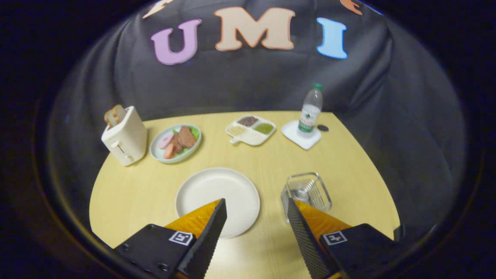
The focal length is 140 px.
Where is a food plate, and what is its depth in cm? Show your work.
Pixel: (242, 128)
Edges: (226, 127), (273, 132)
Span in the image = sqrt((273 - 226)^2 + (132 - 127)^2) = 47 px
Real span: about 18.0 cm
Distance = focal length * real span / span in the image = 140 * 18.0 / 47 = 53.6 cm
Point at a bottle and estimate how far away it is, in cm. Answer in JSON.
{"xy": [311, 110], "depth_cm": 42.8}
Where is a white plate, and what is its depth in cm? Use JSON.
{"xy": [217, 183], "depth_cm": 34.4}
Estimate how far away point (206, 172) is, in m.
0.353
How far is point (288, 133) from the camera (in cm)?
52.7
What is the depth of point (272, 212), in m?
0.295
